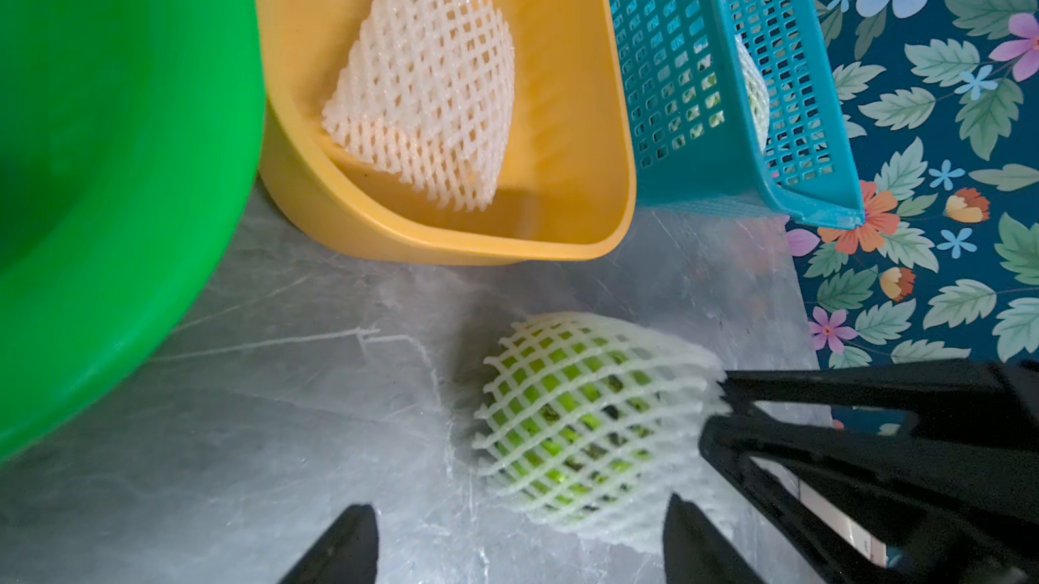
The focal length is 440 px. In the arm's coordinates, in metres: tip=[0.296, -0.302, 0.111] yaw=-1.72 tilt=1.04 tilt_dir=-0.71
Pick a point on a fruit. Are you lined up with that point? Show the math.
Fruit: pixel (592, 417)
Spot straight below the gripper: (355, 493)
Error right in the image ≈ 0.061 m
Error up in the image ≈ 0.024 m
Image right, in the arm's axes = (cos(yaw), sin(yaw)) = (cos(-1.72), sin(-1.72)) = (-0.149, -0.989)
Image up, in the arm's axes = (-sin(yaw), cos(yaw)) = (0.989, -0.149)
Move = error right × image right + error up × image up = 0.061 × (-0.149, -0.989) + 0.024 × (0.989, -0.149) = (0.015, -0.064) m
Goal = tip + move = (0.296, -0.302) + (0.015, -0.064) = (0.311, -0.366) m
Distance to move = √(0.015² + (-0.064)²) = 0.066 m
Lined up (within 0.02 m)? 0.066 ≥ 0.02, so no
